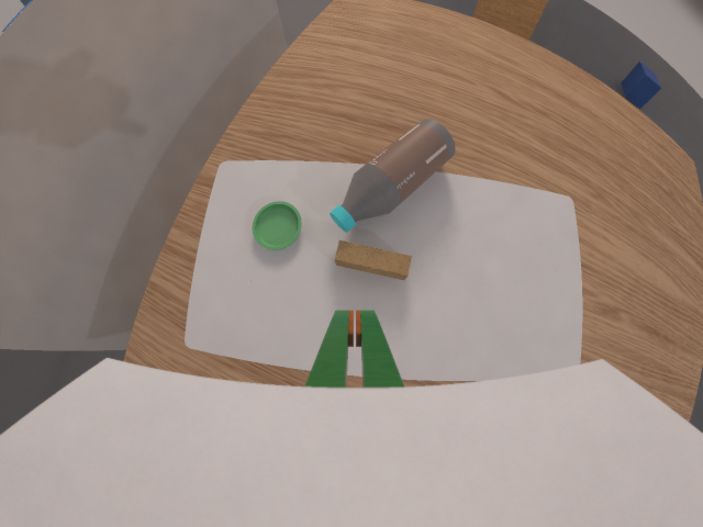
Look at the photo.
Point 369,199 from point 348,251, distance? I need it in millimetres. about 62 millimetres
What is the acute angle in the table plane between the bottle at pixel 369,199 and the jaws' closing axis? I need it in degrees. about 43 degrees
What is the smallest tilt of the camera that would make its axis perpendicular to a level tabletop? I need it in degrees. about 12 degrees
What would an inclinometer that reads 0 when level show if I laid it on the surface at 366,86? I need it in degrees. about 0 degrees
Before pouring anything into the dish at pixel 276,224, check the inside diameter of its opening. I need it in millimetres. about 57 millimetres
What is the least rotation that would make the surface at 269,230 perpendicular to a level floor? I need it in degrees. about 90 degrees
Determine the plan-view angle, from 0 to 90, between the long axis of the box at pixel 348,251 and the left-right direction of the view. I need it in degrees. about 13 degrees
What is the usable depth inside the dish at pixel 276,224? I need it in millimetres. about 8 millimetres
